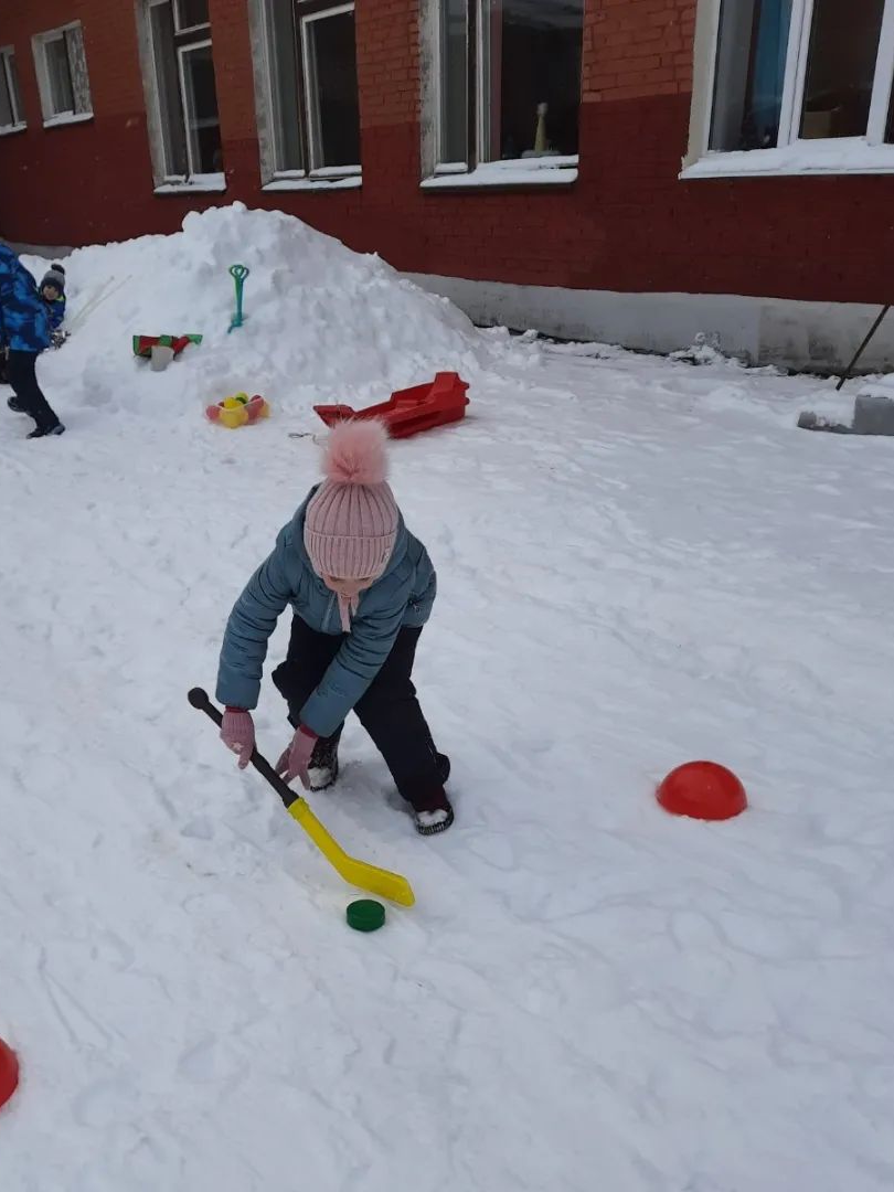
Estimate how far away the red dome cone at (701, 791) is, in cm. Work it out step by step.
Opposite edges: (656, 789), (747, 805)
Physical span ≈ 27.4 cm
Apparent span = √((747 - 656)² + (805 - 789)²) = 92 px
Focal length ≈ 970 px
Distance = focal length × physical span / apparent span = 970 × 27.4 / 92 = 288.9 cm
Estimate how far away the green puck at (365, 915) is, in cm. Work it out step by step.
Opposite edges: (345, 915), (386, 915)
Physical span ≈ 10.5 cm
Apparent span = 386 - 345 = 41 px
Distance = focal length × physical span / apparent span = 970 × 10.5 / 41 = 248.4 cm
